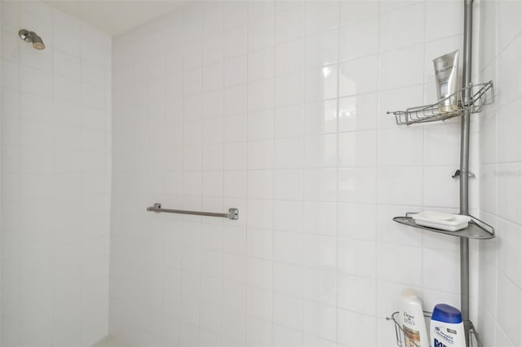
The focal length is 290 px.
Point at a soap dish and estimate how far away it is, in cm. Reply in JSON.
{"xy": [441, 221], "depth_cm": 68.2}
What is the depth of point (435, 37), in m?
0.822
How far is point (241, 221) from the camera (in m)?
1.138
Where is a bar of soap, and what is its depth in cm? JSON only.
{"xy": [437, 215], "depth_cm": 71.2}
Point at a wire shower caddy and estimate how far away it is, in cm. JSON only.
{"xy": [435, 111], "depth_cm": 79.5}
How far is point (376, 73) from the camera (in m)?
0.899
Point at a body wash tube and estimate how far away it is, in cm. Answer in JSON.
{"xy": [447, 81], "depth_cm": 73.4}
